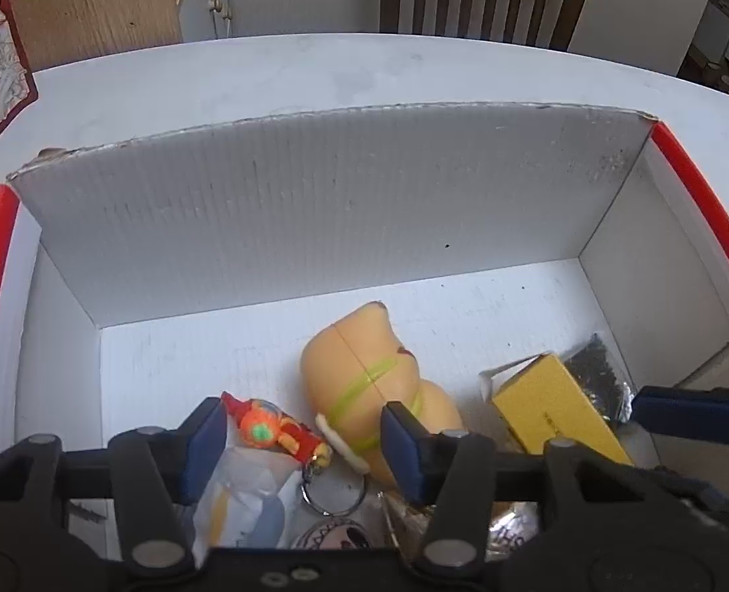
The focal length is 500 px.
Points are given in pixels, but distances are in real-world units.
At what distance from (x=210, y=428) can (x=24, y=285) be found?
8.4 centimetres

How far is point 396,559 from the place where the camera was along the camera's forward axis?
59 mm

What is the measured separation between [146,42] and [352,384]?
1.252 ft

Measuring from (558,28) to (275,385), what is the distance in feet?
3.358

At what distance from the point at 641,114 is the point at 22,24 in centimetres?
47.8

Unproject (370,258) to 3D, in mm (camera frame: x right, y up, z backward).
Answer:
(3, 18, -233)

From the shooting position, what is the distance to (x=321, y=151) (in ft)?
0.575

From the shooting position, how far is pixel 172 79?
0.343 m

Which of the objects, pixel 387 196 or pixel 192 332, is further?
pixel 192 332

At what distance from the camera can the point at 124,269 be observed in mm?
195

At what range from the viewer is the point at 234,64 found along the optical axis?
0.358 m

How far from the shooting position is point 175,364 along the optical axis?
0.722 ft

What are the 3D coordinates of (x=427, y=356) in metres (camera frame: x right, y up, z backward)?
(0.030, -0.029, -0.236)

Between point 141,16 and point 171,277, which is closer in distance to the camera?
point 171,277

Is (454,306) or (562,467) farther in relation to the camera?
(454,306)

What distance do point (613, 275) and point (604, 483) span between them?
0.621 ft

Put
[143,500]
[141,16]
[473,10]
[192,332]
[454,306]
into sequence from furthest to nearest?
[473,10]
[141,16]
[454,306]
[192,332]
[143,500]

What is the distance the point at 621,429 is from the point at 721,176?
0.296m

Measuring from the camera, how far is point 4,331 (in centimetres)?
12.2

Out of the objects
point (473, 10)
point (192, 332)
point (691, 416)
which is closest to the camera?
point (691, 416)

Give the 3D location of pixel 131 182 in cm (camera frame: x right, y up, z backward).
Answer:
(-8.3, 4.1, -16.1)

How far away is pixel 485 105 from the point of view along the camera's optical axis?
174 millimetres

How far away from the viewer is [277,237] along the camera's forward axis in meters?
0.206
